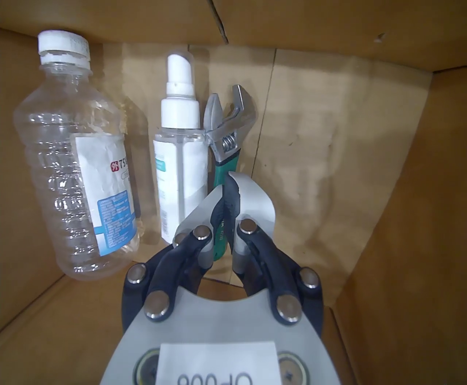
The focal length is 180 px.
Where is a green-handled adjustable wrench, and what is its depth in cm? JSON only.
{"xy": [224, 134], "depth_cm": 11.1}
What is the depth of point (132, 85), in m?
0.130
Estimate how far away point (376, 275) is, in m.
0.133
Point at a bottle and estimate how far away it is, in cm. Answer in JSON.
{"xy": [180, 150], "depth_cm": 11.1}
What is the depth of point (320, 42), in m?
0.093
